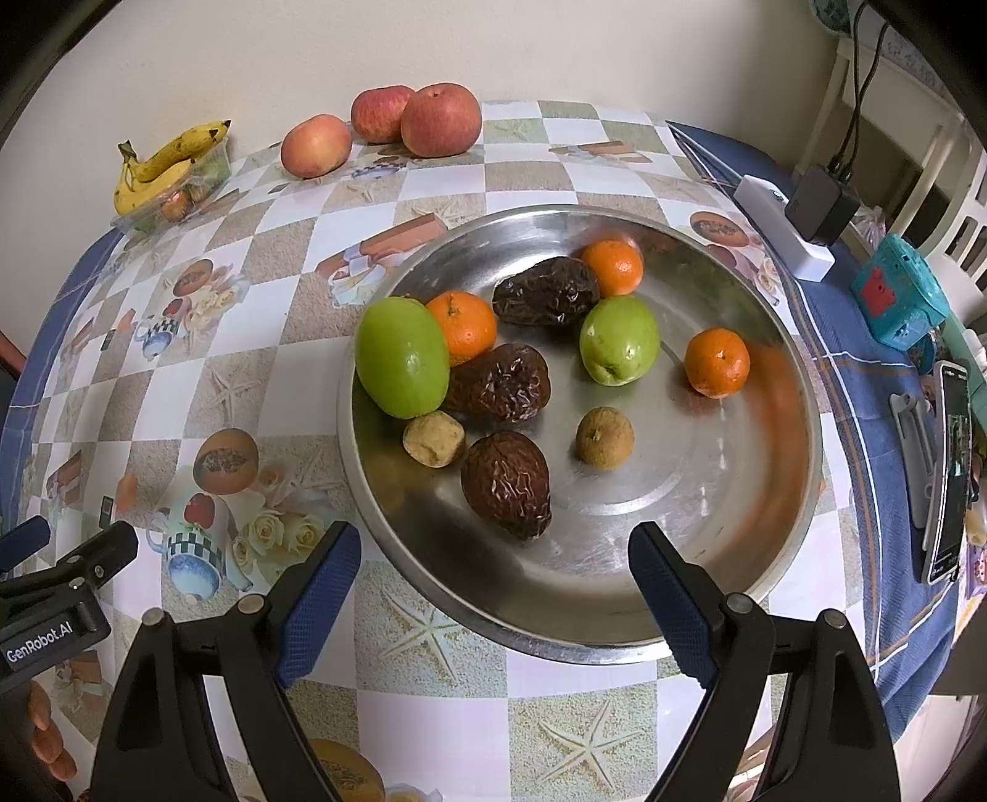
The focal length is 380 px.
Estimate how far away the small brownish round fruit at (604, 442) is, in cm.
15.9
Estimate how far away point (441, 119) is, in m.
0.243
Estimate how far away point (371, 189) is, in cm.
26.0
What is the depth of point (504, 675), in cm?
13.4
